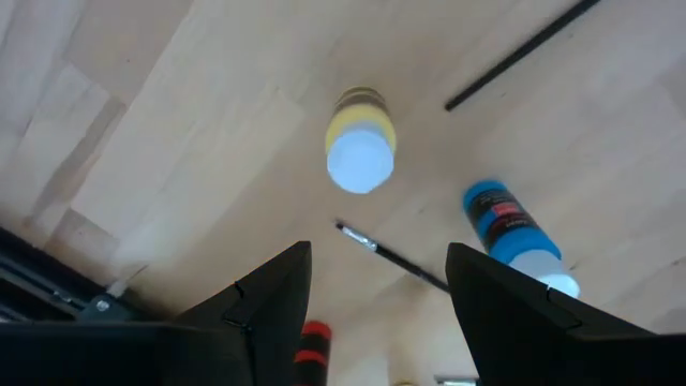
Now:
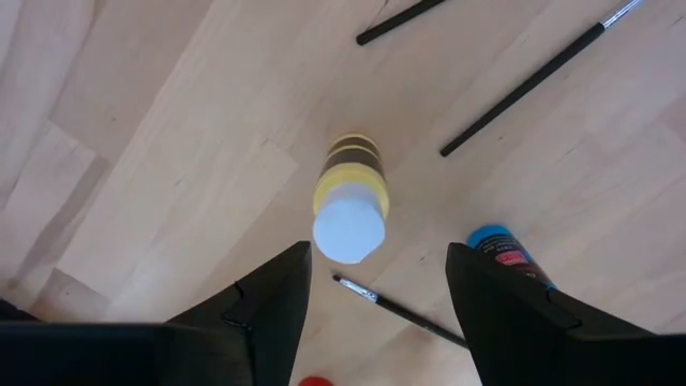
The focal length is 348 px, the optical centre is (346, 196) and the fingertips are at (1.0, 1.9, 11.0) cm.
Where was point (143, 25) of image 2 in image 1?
out of view
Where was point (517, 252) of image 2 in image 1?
[511, 203]
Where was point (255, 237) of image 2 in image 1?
[264, 183]
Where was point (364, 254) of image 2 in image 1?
[373, 188]
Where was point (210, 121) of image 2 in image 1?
[222, 69]
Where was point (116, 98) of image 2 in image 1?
[130, 39]
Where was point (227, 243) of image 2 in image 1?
[236, 189]
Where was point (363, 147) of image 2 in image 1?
[373, 94]
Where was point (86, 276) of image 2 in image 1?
[98, 217]
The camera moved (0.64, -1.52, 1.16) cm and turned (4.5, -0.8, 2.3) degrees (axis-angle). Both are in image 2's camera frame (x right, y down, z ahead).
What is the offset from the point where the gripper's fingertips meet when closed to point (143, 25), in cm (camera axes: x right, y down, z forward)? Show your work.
In image 1: out of view, so can't triangulate
Depth: about 19.5 cm
Right of the camera: about -11.6 cm
Down from the camera: about -9.7 cm
From the fingertips = (right, down, depth) - fingertips = (-11.6, -9.7, 19.5) - (1.0, 1.9, 11.0) = (-12.6, -11.6, 8.5) cm
Would the fingertips close on that exact spot? no
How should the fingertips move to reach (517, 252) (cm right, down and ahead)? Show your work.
In image 1: (511, 203)
Lens distortion: small
Without the rotation = (511, 203) rotated by (-4.5, 0.8, -2.3) degrees = (518, 224)
Shift in y = 224 - 252 = -28 px
Pixels from centre = 224 - 196 = 28 px
Depth = (focal length * move down - pixels from centre * move ahead) / shift = (348 * (-1.52) - 28 * 1.16) / (-28) = (-528.96 - 32.48) / (-28) = -561.44 / (-28) = 20.1 cm
Right of the camera = (x - centre x) * depth / focal length = (517 - 346) * 20.1 / 348 = 9.9 cm
Down from the camera = (y - centre y) * depth / focal length = (252 - 196) * 20.1 / 348 = 3.2 cm
From the fingertips = (right, down, depth) - fingertips = (9.9, 3.2, 20.1) - (1.0, 1.9, 11.0) = (8.9, 1.3, 9.1) cm
Would the fingertips close on that exact spot? no
